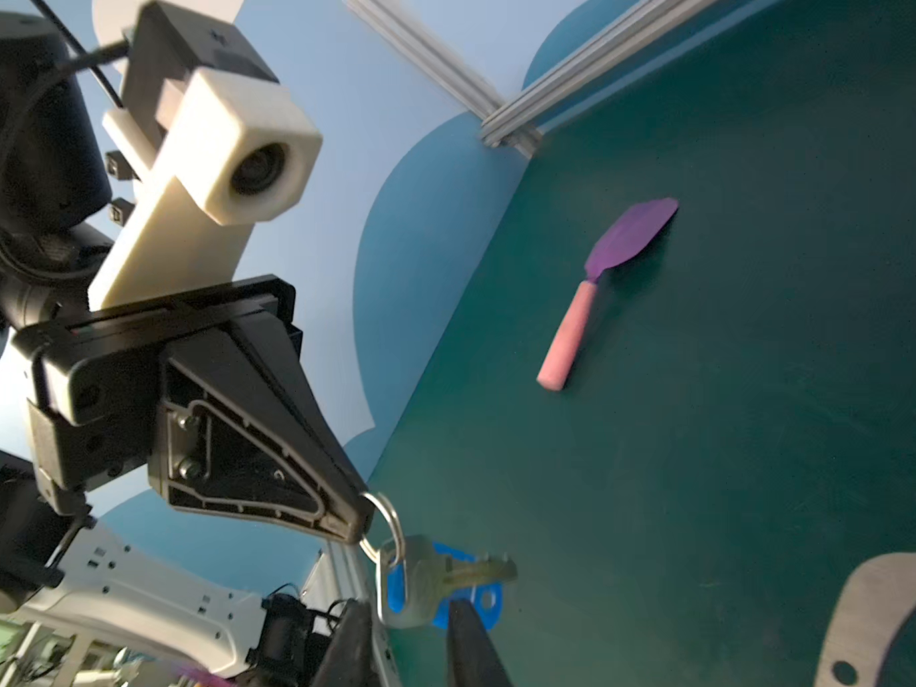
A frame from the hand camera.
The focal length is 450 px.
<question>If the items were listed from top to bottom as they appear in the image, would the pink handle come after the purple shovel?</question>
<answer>Yes.</answer>
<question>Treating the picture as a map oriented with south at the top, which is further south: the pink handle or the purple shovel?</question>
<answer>The purple shovel.</answer>
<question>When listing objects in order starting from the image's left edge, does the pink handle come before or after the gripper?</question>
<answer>After.</answer>
